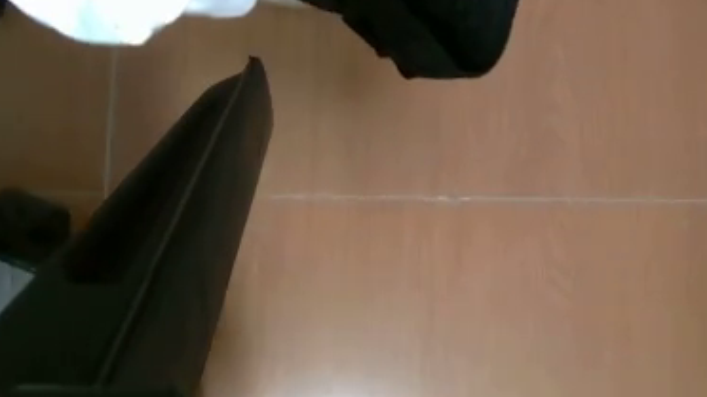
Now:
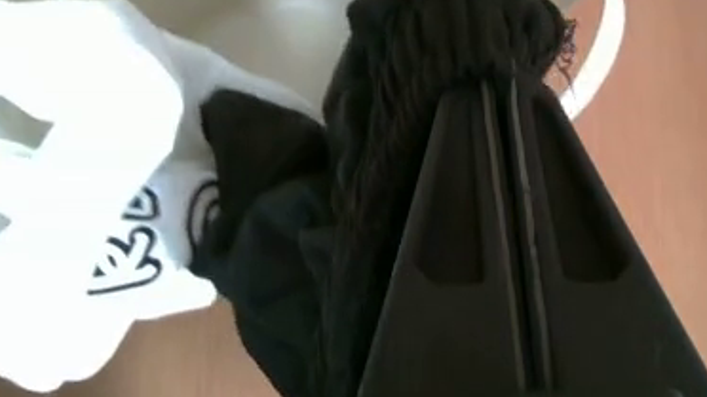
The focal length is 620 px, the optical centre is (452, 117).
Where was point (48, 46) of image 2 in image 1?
out of view
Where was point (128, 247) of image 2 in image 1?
out of view
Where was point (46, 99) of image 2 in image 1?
out of view
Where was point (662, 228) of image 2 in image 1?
out of view
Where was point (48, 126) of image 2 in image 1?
out of view
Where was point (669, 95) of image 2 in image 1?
out of view
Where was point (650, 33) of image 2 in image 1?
out of view
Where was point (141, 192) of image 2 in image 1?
out of view
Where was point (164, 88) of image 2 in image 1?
out of view
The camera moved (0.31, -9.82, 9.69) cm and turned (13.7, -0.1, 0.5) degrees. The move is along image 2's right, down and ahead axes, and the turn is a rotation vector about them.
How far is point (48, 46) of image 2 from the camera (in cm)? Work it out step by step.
Match in image 1: out of view, so can't triangulate
Depth by eye: about 34.2 cm
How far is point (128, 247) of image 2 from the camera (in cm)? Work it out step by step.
Match in image 1: out of view, so can't triangulate
Depth by eye: about 32.3 cm
